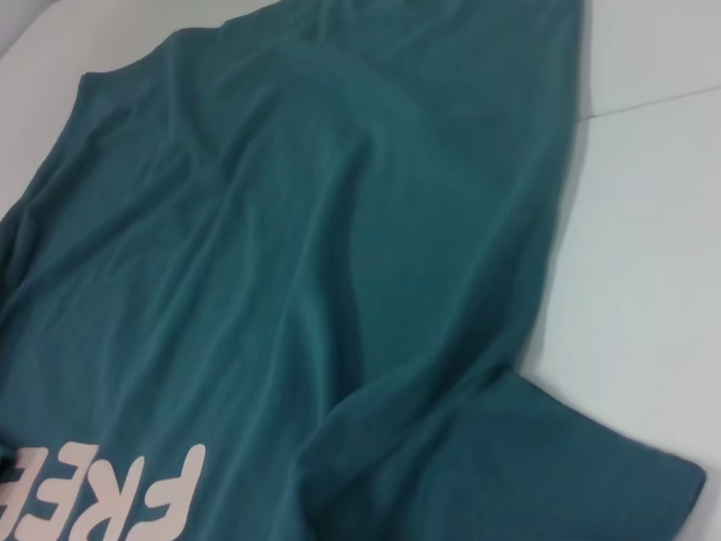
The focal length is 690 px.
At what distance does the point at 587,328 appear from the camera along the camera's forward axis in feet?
0.90

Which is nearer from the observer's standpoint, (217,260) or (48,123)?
(217,260)

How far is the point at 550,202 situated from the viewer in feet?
1.06

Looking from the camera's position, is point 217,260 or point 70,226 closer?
point 217,260

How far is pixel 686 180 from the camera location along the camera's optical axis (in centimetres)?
29.7

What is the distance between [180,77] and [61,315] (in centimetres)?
26.4

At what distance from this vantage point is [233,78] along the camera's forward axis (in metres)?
0.59

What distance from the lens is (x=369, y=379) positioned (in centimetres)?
29.9

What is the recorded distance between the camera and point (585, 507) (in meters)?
0.22

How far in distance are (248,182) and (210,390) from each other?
0.17 metres

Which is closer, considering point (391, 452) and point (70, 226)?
point (391, 452)

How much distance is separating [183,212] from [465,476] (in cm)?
30.3

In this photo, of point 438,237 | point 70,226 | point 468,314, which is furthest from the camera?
point 70,226

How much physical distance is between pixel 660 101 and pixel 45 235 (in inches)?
17.78

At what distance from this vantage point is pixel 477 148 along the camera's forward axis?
1.234 feet

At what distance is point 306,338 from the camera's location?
0.34 meters

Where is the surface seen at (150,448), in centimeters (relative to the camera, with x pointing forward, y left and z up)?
(34.1, 10.2, -8.7)

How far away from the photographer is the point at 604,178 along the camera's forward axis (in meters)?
0.32

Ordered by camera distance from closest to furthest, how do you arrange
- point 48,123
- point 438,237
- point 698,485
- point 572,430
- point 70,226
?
point 698,485
point 572,430
point 438,237
point 70,226
point 48,123

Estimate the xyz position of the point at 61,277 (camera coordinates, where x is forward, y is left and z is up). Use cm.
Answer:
(49.6, 21.1, -0.5)

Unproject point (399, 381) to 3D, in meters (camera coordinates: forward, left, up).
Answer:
(0.289, -0.016, -0.046)

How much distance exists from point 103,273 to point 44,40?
2.137 ft

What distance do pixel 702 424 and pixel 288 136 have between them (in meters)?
0.33
